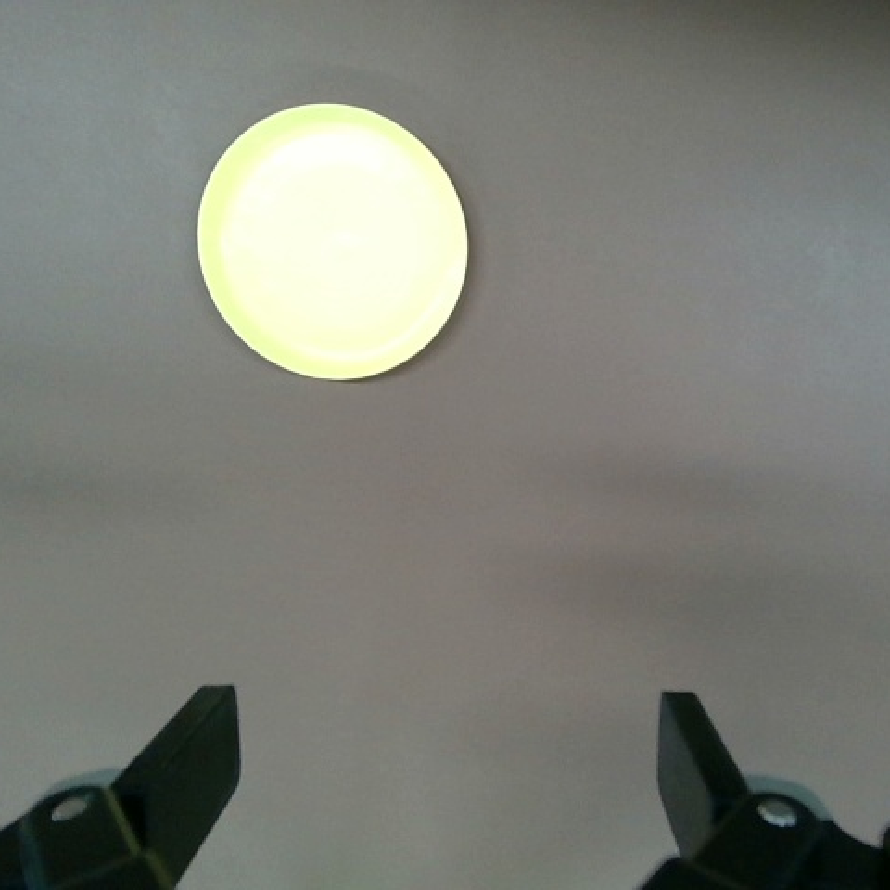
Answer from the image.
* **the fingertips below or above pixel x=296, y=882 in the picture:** above
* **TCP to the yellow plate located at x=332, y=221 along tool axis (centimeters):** 36.5
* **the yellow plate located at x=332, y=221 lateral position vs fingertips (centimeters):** 10.6 left
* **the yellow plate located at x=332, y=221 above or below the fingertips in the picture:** above
